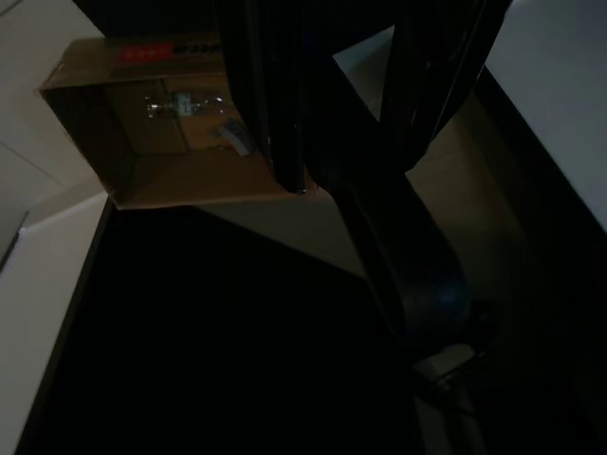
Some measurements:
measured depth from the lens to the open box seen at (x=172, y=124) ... 77 cm.
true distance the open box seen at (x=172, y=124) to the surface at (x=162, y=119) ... 2 cm.
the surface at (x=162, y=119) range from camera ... 76 cm.
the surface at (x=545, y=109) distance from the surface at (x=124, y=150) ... 76 cm.
